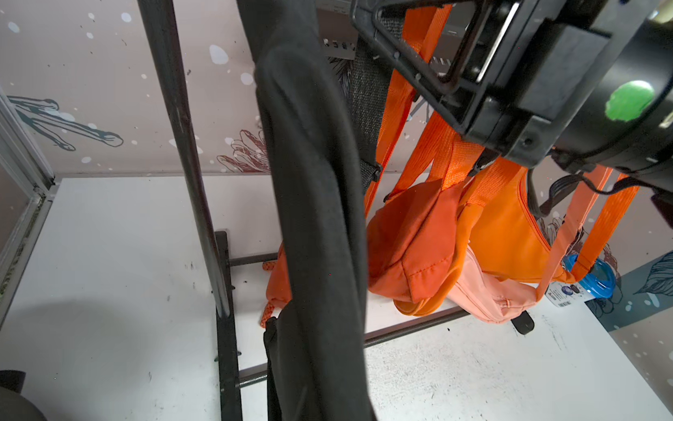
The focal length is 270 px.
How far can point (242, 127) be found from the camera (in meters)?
0.61

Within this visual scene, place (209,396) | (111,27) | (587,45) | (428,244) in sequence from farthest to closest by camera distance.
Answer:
(111,27), (209,396), (428,244), (587,45)

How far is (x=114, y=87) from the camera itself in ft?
1.57

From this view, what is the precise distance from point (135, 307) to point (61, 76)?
376mm

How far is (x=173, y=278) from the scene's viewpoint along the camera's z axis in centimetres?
46.8

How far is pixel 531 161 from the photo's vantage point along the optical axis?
0.379 ft

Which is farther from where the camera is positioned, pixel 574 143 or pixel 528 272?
pixel 528 272

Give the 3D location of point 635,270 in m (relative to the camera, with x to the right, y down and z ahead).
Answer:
(0.678, 0.128, 0.630)

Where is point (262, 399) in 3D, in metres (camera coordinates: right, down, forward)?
(-0.108, 0.257, 0.397)

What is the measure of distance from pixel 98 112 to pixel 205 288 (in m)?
0.37

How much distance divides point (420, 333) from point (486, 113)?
0.48 meters

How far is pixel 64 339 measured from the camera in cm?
38.0

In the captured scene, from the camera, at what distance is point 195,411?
0.37m

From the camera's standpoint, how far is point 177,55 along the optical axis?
0.15 meters

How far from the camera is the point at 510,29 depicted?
108 millimetres

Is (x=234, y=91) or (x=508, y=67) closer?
(x=508, y=67)

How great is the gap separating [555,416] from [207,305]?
63.6 cm

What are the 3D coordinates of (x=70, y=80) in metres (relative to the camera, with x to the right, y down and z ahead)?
(-0.447, -0.204, 0.451)

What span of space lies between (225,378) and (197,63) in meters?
0.49

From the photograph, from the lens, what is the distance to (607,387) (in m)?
0.55

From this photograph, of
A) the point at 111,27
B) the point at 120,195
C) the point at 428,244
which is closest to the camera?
the point at 428,244

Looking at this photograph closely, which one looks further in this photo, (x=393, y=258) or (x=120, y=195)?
(x=120, y=195)

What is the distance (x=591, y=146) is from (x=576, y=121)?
0.66 inches
